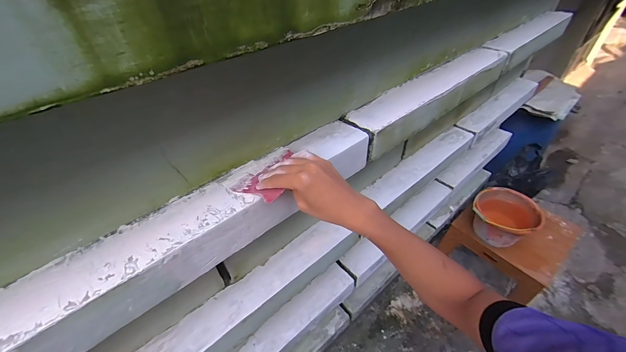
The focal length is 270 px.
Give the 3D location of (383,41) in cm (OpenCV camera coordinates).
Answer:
(14.2, -27.1, 53.6)

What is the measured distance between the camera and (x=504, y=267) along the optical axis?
127.9 cm

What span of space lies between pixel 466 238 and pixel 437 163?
0.773 metres

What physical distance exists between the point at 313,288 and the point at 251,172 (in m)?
0.570

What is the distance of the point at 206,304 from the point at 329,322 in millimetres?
636

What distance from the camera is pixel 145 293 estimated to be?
337 mm

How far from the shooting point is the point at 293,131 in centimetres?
49.2

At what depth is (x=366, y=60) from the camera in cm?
53.2

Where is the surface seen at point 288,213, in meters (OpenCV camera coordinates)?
(-0.043, 0.065, 0.466)

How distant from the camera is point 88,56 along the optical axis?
0.615ft

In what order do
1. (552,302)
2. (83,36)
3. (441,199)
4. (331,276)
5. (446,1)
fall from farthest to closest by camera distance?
(552,302) → (441,199) → (331,276) → (446,1) → (83,36)

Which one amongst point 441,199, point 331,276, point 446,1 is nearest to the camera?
point 446,1

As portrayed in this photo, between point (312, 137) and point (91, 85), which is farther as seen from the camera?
point (312, 137)

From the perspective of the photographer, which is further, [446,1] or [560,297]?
[560,297]

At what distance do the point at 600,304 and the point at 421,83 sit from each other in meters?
1.734

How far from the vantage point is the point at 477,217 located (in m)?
1.284

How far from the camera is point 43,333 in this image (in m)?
0.276

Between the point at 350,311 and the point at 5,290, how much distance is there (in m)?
1.012

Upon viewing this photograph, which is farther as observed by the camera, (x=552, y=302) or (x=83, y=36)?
(x=552, y=302)

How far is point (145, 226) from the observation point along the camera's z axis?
0.367 meters

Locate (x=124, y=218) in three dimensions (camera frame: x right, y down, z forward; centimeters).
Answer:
(-25.8, 5.9, 36.6)

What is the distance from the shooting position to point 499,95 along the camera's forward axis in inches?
45.87

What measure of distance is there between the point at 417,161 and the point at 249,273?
0.622 meters
